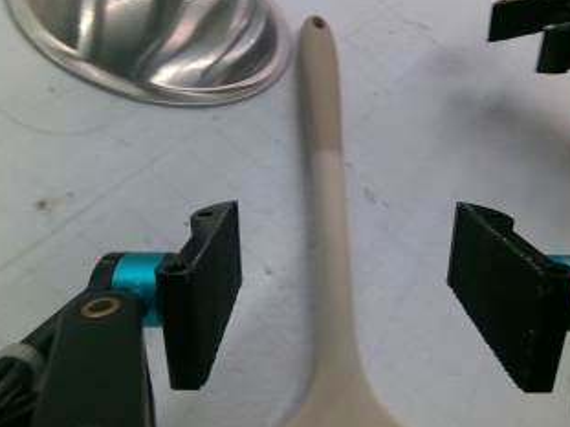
- What depth would a depth sensor at the camera report for point [193, 255], in m? Roughly is fine. Number only.
= 0.08
- Which of point [109, 250] and point [211, 277] is at the front, depth-wise?
= point [211, 277]
- Compared with point [415, 11], is point [186, 15] closer to the camera? Yes or no?
= yes
- Depth reading at point [76, 288], in m? Roughly is fine. Number only.
= 0.14
- Between point [193, 255] and point [186, 15], how far is it, in m? Roughly is fine. Number only.
= 0.19
